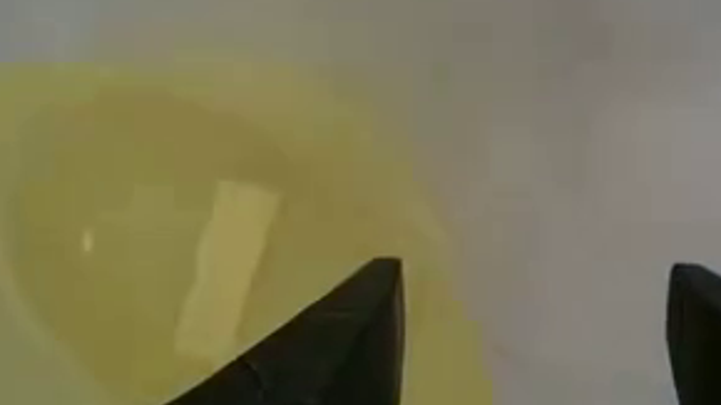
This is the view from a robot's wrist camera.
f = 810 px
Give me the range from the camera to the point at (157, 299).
Close to 7.3 inches.
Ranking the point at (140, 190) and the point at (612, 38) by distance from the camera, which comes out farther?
That's the point at (140, 190).
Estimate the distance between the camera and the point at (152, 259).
Around 7.1 inches.
